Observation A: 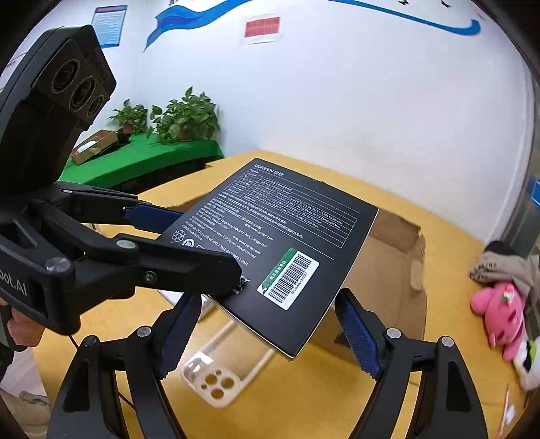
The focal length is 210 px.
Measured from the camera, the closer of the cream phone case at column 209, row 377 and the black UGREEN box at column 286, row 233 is the black UGREEN box.
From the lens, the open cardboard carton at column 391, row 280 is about 363 millimetres away.
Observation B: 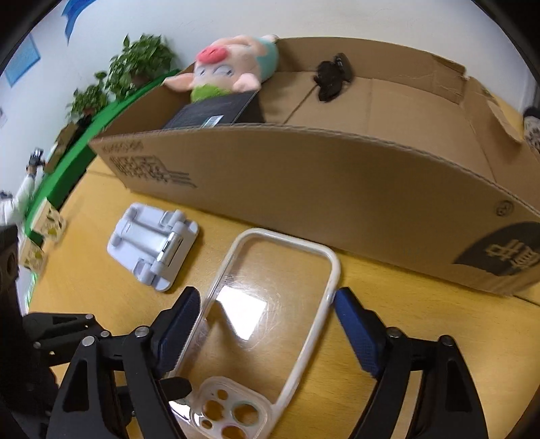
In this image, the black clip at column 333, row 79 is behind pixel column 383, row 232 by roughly 123 millimetres.
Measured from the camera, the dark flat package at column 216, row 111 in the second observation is 159 millimetres away.
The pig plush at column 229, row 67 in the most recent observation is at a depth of 190 millimetres.
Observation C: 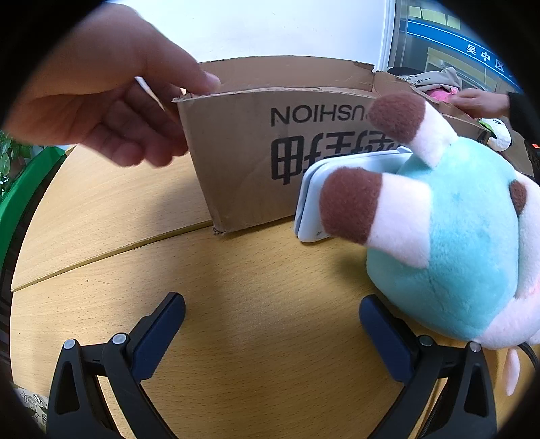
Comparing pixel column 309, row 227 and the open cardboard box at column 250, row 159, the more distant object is pixel column 309, row 227.
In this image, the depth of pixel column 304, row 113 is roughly 88 millimetres.
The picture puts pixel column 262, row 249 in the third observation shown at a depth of 147 millimetres.
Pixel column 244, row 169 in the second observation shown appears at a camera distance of 95 millimetres.
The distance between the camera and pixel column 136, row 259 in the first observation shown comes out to 60 millimetres.
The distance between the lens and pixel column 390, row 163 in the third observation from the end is 751 millimetres.
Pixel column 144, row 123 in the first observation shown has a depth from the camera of 1611 millimetres.
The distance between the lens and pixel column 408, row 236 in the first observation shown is 423 millimetres.
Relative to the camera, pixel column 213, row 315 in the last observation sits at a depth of 119 millimetres.
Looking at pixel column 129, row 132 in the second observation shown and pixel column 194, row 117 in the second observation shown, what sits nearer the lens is pixel column 194, row 117 in the second observation shown.
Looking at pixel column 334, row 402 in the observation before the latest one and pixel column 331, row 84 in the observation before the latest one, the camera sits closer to pixel column 334, row 402 in the observation before the latest one.
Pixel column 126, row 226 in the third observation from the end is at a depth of 425 millimetres.
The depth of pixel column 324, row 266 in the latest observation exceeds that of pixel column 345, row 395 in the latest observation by 50 millimetres.
